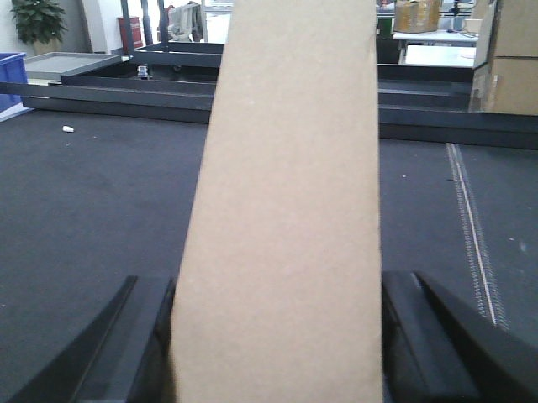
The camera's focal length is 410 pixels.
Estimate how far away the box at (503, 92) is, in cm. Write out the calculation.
Physical size: about 11.9 cm
Edges: (503, 58), (503, 112)
Size in the image = 112 - 58 = 54 px
Distance = focal length * physical size / size in the image = 410 * 11.9 / 54 = 90.4 cm
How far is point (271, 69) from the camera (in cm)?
10.0
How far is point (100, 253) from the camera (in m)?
0.65
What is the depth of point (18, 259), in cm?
64.4
